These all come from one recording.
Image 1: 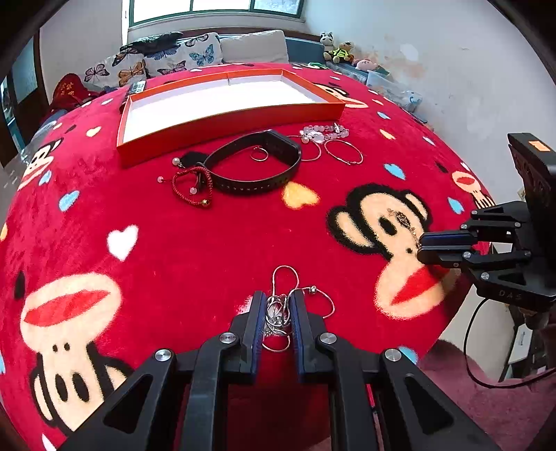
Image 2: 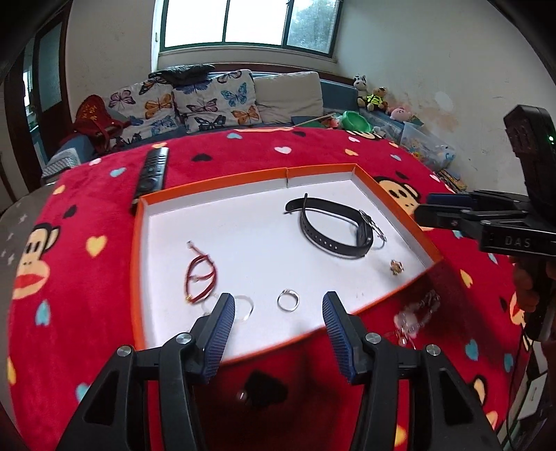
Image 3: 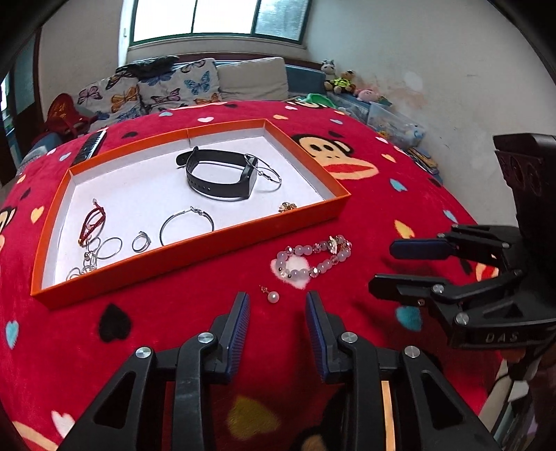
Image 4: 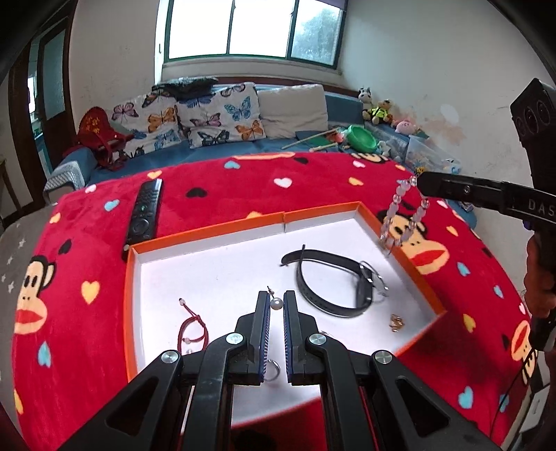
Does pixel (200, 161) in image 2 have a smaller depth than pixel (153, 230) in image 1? no
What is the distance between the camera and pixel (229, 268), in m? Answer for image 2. 0.191
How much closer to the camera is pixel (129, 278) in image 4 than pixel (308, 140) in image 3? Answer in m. 0.152
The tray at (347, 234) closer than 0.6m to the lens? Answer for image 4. yes
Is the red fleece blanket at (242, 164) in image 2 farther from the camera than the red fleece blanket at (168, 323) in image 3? yes
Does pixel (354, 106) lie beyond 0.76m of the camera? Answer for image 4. yes
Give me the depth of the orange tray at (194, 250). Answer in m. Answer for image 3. 0.140
